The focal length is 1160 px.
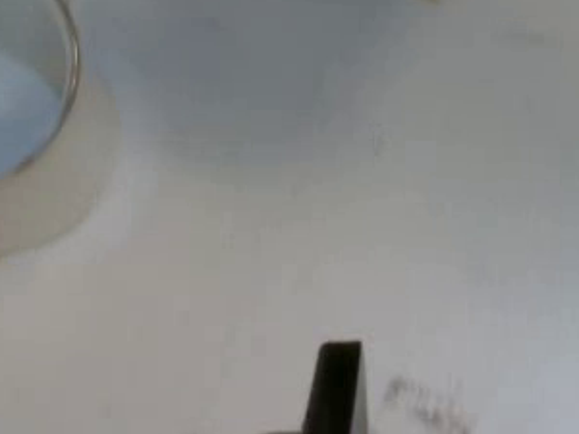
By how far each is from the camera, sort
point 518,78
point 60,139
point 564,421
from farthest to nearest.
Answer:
1. point 518,78
2. point 564,421
3. point 60,139

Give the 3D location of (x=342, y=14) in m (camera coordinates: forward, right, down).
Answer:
(0.446, 0.020, -0.078)

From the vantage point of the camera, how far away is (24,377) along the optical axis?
42.3 cm

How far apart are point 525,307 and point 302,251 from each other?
0.083m

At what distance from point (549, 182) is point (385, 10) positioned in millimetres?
92

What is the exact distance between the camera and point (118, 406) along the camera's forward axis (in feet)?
1.370

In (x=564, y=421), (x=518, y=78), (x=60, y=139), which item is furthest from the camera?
(x=518, y=78)

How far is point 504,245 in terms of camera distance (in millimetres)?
419

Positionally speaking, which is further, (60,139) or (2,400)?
(2,400)

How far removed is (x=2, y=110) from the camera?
0.448 metres

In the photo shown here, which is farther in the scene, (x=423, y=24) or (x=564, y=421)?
(x=423, y=24)

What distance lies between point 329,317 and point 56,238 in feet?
0.335

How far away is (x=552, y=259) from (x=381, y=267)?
6.2 centimetres

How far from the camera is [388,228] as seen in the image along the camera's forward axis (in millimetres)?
424

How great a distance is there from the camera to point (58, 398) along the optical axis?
0.420 metres

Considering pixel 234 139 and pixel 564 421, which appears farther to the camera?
pixel 234 139

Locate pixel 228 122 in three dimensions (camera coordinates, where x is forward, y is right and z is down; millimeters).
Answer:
(439, -23, -35)

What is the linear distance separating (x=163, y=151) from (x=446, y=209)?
10.7cm

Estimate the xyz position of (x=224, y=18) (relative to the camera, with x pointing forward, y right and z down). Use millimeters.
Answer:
(450, -25, -76)

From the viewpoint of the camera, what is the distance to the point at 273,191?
43.1cm

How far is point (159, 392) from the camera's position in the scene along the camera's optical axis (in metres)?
0.417

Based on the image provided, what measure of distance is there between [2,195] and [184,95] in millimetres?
99

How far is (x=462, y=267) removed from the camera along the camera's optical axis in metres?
0.418
